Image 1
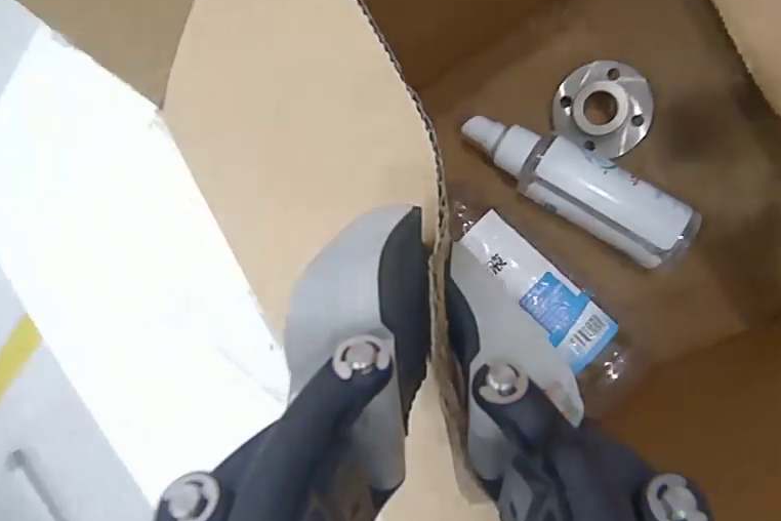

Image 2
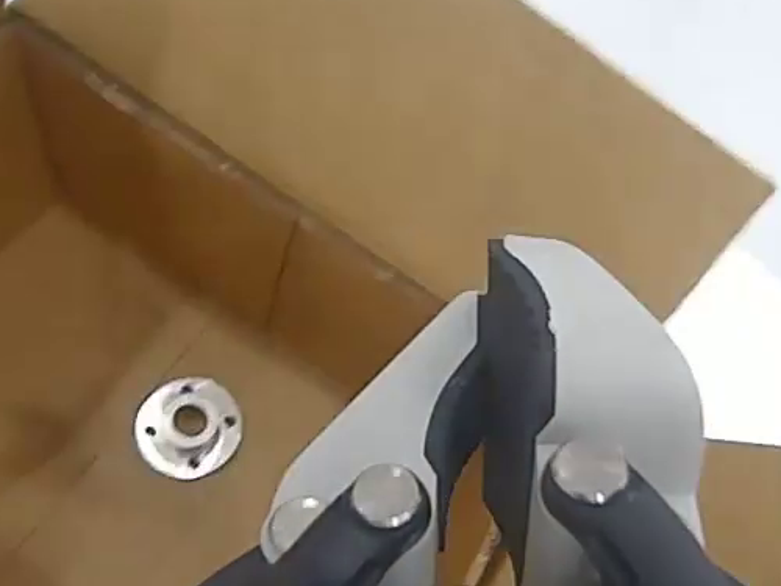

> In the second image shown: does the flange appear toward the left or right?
Left.
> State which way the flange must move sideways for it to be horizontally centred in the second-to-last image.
Left.
